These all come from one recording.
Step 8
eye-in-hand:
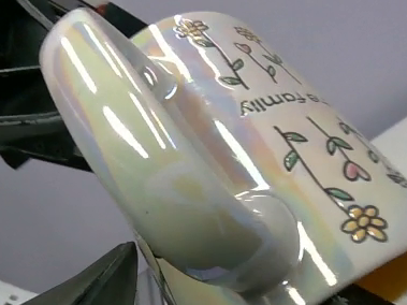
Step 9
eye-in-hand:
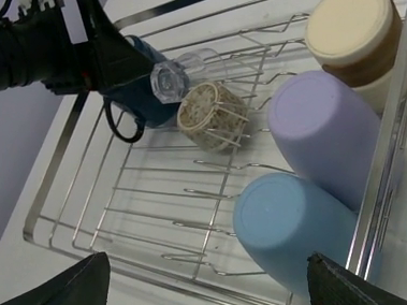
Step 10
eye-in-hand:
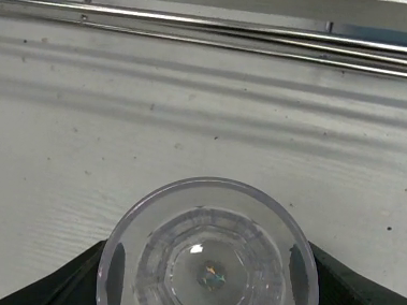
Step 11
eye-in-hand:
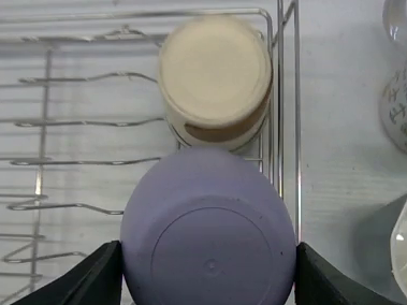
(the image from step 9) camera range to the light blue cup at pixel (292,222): 235 millimeters
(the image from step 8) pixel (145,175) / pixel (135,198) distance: 5 millimeters
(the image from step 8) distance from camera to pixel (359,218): 96 millimeters
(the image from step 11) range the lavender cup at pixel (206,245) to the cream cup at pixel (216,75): 134 millimeters
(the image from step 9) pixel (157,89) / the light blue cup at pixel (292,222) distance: 294 millimeters
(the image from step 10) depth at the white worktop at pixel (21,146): 229 millimeters
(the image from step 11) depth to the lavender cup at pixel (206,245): 121 millimeters
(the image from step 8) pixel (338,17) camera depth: 707 millimeters
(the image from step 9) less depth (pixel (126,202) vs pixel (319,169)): Pixel (319,169)
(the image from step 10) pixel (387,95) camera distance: 194 millimeters
